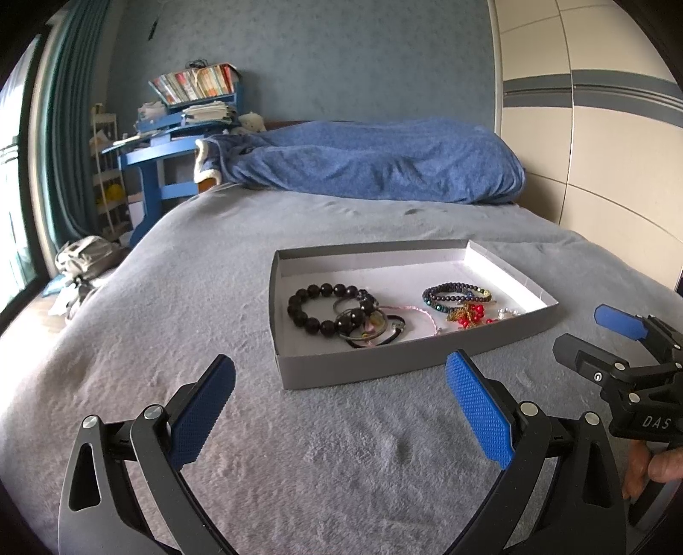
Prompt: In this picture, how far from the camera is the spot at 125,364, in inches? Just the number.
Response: 6.7

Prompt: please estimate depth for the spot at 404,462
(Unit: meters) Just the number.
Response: 0.127

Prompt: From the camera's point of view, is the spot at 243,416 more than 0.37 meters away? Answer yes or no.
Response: no

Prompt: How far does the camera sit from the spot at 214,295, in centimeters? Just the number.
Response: 28.4

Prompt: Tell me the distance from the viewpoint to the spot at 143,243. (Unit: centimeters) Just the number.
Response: 42.3

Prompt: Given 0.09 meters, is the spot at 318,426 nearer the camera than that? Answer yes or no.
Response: no

